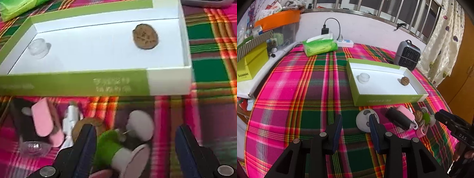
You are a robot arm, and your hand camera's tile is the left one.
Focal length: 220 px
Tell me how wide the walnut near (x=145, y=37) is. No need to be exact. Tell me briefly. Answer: About 0.03 metres across.
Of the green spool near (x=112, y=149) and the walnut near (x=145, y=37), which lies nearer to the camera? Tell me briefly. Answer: Should be the green spool.
